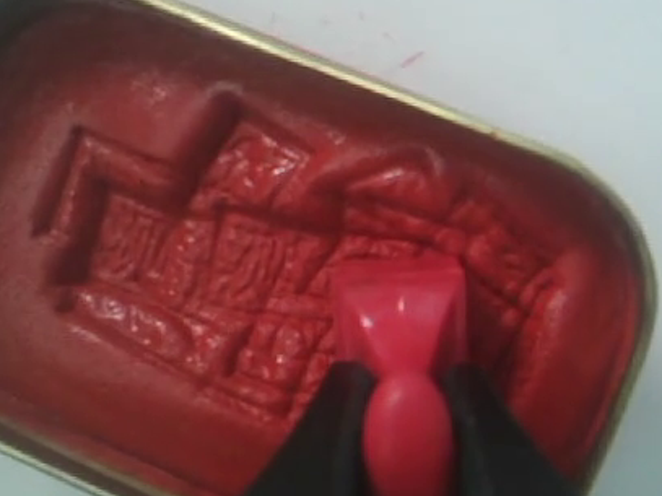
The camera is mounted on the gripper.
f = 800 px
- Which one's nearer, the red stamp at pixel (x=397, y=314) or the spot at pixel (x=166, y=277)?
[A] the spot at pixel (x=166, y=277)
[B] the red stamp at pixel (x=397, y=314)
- B
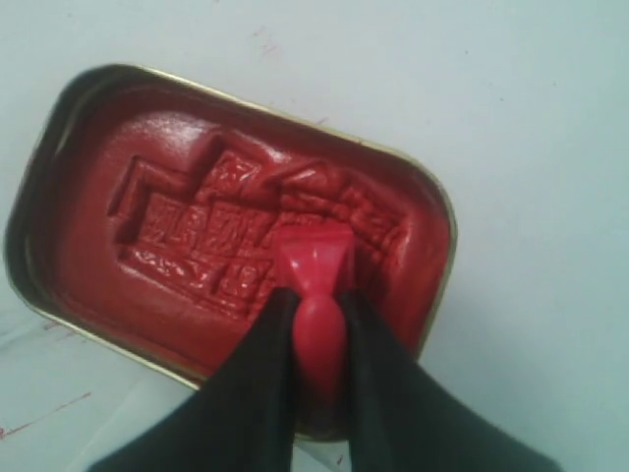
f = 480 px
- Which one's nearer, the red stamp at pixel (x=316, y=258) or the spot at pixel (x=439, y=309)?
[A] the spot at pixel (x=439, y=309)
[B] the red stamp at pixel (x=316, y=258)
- B
